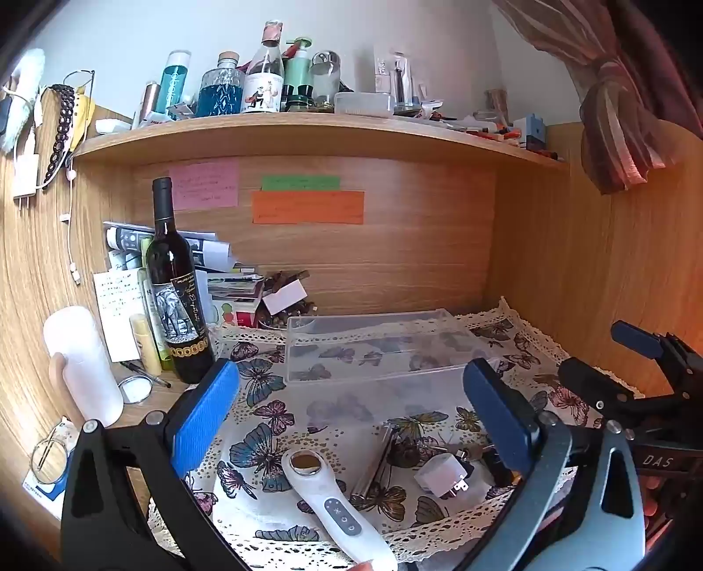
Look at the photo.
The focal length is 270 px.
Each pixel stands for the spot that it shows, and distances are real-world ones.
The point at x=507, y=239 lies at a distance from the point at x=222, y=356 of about 0.605 m.
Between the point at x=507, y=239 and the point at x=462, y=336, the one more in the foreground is the point at x=462, y=336.
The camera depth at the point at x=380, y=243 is 0.531 m.
